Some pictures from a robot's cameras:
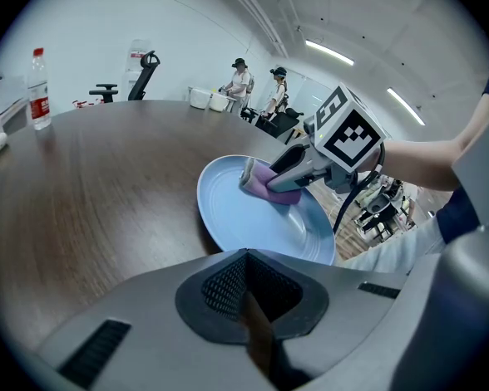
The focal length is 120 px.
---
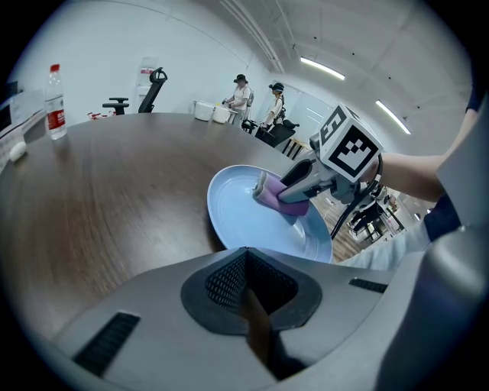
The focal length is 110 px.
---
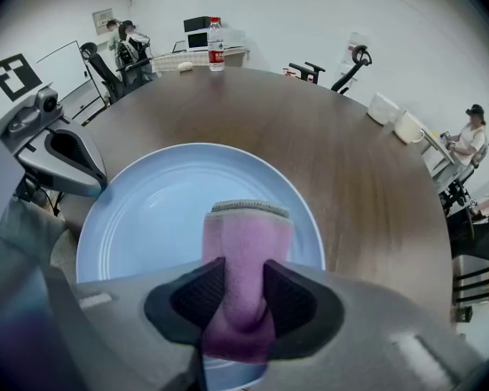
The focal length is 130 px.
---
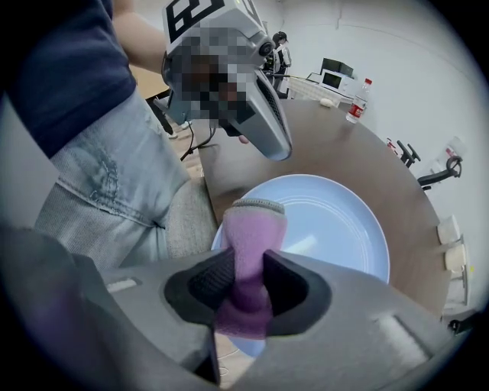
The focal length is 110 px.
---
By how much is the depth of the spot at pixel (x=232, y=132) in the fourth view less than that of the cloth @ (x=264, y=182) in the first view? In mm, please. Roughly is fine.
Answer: 99
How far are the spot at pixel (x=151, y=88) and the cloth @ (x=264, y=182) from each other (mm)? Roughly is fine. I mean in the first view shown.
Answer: 2828
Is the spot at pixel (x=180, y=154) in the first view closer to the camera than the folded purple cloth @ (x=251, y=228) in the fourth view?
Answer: No
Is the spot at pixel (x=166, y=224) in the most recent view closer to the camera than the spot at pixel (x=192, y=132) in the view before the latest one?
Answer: Yes
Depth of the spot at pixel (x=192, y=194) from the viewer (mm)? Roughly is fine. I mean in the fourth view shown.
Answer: 185
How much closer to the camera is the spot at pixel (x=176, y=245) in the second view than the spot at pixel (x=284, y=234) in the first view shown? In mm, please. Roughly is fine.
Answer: 74
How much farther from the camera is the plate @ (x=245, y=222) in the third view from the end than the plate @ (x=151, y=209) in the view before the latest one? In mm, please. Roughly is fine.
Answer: 37
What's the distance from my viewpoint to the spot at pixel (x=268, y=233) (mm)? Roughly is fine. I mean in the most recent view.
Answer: 114
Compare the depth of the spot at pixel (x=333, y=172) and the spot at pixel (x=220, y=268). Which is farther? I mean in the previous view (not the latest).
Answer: spot at pixel (x=333, y=172)
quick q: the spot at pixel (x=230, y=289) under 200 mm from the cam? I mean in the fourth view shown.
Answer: Yes
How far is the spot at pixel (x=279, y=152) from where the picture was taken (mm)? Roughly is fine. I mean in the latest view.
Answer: 111
